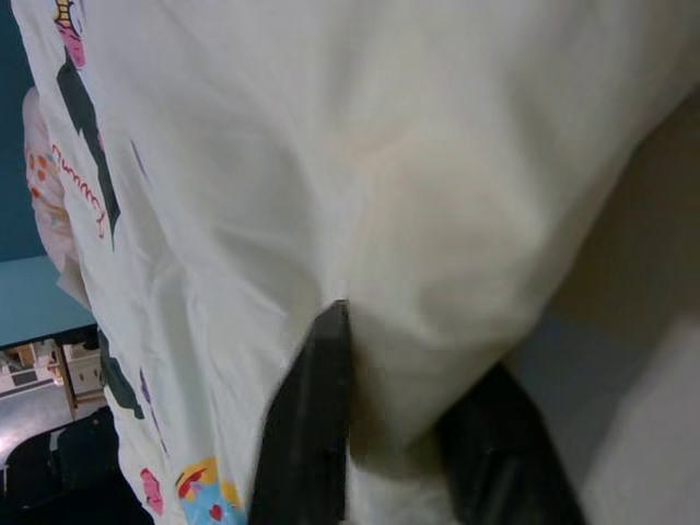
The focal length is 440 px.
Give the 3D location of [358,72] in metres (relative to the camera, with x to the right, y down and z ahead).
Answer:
(0.001, -0.033, 0.080)

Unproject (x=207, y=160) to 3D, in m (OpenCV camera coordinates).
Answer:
(-0.038, -0.026, 0.120)

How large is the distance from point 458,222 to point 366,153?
0.091ft

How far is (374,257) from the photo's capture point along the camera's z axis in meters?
0.08

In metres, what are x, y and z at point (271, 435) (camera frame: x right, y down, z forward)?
(-0.012, 0.027, 0.069)

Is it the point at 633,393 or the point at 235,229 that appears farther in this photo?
the point at 235,229

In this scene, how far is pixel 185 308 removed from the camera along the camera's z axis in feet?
0.85

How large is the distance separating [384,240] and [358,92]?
0.094 ft

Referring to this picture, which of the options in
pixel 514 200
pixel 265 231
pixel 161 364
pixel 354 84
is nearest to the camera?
pixel 514 200

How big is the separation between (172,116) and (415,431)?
102mm

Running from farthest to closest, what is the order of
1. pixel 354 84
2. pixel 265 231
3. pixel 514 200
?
pixel 265 231, pixel 354 84, pixel 514 200

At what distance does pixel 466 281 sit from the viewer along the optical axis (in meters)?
0.07

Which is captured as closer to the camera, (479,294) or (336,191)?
(479,294)

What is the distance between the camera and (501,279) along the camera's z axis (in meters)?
0.06

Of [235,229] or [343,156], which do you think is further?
[235,229]

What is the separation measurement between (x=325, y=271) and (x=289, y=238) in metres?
0.01

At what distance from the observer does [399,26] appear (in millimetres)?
69

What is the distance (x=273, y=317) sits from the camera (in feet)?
0.41

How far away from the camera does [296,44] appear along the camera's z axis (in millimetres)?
87

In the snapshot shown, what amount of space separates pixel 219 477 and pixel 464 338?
0.23 meters

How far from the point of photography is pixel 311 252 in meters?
0.12

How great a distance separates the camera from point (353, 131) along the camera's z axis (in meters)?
0.09

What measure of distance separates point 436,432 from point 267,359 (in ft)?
0.23
